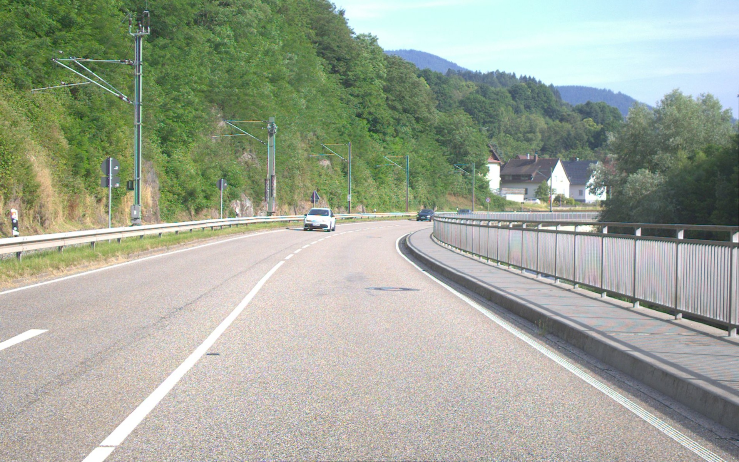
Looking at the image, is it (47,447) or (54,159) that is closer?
(47,447)

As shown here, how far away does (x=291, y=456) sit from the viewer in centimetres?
804

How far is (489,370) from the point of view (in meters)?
12.7

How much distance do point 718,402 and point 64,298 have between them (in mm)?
13559

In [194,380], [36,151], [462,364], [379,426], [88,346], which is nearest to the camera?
[379,426]

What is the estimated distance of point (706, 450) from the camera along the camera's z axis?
8.50 metres

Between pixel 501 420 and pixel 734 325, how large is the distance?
586 centimetres

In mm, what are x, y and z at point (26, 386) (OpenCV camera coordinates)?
(-2841, 1327, 11002)

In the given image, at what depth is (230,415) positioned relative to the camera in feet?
31.6

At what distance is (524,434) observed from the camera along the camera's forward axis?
9010 millimetres

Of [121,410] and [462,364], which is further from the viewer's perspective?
[462,364]

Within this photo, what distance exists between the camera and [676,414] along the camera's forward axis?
9971 millimetres

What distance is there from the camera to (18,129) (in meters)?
61.0

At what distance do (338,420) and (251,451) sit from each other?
4.73 feet

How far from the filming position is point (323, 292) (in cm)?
2432

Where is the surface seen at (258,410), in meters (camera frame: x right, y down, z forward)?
(-0.81, 1.36, 9.85)

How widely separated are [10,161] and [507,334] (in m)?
46.4

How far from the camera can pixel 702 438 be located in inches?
350

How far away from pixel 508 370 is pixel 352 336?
3.45m

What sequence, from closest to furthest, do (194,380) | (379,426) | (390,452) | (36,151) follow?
1. (390,452)
2. (379,426)
3. (194,380)
4. (36,151)

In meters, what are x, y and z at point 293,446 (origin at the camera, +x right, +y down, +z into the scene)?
(-0.47, 1.40, 8.43)

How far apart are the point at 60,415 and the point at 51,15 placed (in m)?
67.7

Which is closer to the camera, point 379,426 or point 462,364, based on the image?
point 379,426
